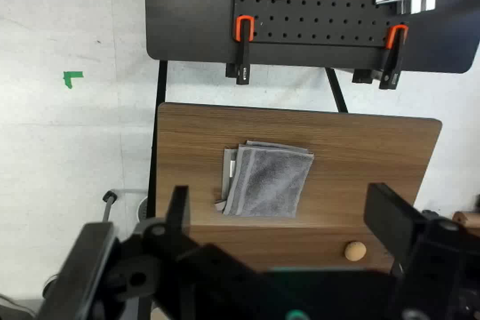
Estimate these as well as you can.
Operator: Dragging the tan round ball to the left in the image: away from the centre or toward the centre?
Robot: Toward the centre.
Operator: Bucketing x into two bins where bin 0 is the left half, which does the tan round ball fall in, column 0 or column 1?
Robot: Column 1.
